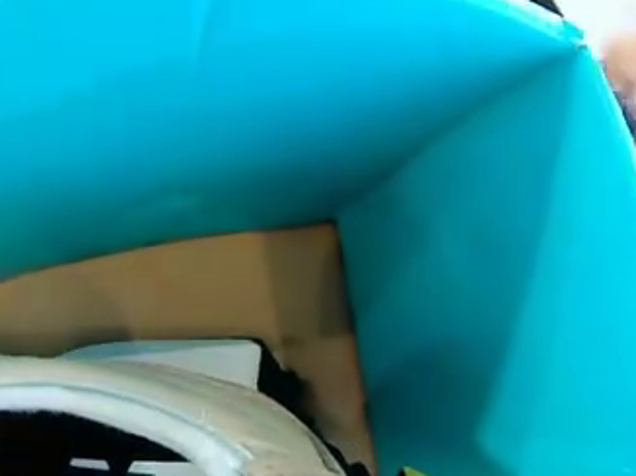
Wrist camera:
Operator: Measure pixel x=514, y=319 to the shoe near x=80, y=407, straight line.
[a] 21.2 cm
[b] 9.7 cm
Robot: [b] 9.7 cm
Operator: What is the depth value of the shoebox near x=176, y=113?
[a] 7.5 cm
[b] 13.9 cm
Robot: [a] 7.5 cm
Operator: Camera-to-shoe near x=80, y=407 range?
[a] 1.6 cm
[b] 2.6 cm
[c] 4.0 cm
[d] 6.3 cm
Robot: [d] 6.3 cm
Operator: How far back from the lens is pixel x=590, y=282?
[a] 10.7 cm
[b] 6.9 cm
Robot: [b] 6.9 cm
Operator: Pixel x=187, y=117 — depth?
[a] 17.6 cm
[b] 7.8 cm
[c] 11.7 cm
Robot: [b] 7.8 cm
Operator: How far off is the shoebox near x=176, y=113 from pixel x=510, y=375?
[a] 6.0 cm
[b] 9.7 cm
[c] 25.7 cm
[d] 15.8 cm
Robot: [b] 9.7 cm
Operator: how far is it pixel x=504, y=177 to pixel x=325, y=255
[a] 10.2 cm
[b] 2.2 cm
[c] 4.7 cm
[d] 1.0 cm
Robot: [a] 10.2 cm
